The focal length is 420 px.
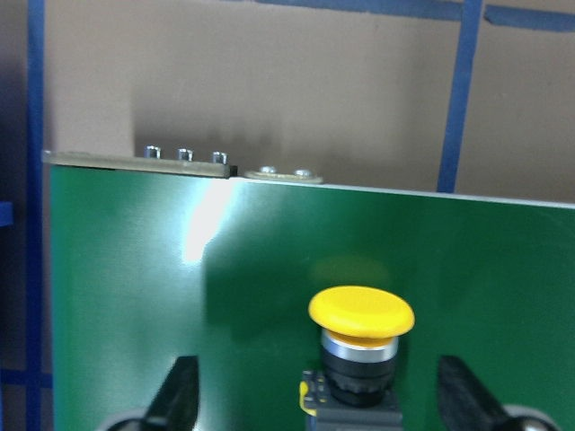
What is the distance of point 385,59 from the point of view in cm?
23.0

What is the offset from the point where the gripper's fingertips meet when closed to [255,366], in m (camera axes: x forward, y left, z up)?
(0.027, 0.028, -0.010)

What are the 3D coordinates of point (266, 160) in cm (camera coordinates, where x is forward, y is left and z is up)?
(24.0, 1.4, 3.3)

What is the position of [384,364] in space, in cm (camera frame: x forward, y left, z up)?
(16.3, -3.7, -5.8)

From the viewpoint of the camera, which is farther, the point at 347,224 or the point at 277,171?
the point at 277,171

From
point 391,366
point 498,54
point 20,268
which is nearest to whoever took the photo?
point 391,366

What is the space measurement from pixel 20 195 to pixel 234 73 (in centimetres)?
14.8

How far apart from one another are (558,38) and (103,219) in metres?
0.251

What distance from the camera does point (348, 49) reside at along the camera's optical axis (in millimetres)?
230

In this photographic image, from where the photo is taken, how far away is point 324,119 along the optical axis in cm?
23.6

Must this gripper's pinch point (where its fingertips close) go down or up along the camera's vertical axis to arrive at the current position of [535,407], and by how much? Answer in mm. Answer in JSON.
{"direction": "down", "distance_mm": 28}

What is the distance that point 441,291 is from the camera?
0.592ft

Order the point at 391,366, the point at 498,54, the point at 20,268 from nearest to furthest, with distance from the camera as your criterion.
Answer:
the point at 391,366 < the point at 498,54 < the point at 20,268

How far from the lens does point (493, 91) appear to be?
9.08 inches

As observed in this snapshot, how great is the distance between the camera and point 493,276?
0.179 meters

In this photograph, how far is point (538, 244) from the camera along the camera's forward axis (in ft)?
0.577

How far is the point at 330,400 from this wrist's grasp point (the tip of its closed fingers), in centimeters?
2.0

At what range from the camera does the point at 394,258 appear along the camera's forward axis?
179 millimetres

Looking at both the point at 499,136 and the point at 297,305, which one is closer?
the point at 297,305

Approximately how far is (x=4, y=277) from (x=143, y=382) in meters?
0.133

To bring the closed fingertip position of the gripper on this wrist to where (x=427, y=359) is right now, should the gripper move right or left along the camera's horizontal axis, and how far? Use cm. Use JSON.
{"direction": "right", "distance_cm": 4.9}

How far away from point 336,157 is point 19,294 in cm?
21.2

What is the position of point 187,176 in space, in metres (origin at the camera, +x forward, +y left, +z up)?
(0.174, 0.043, 0.017)

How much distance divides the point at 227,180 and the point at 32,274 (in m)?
0.163

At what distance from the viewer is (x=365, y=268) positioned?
180 mm

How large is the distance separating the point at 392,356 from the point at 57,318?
0.483ft

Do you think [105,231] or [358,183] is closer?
[105,231]
